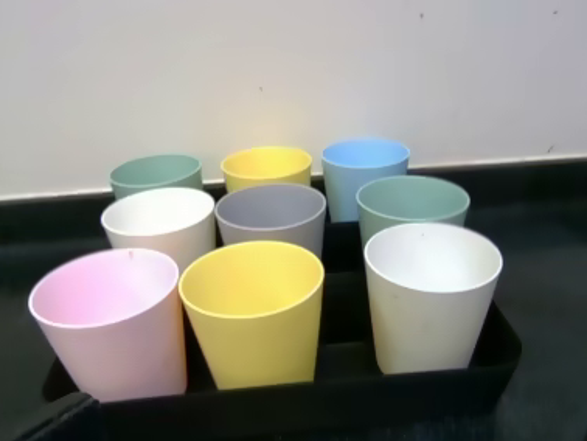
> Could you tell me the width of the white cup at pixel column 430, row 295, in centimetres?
6.4 centimetres
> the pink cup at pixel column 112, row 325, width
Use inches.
2.5 inches
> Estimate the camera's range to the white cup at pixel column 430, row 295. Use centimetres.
24.2 centimetres
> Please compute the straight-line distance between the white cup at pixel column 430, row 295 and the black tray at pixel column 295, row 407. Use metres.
0.093 metres
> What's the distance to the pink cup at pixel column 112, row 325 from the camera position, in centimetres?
23.0 centimetres
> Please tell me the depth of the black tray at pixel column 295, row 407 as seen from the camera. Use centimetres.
26.8 centimetres
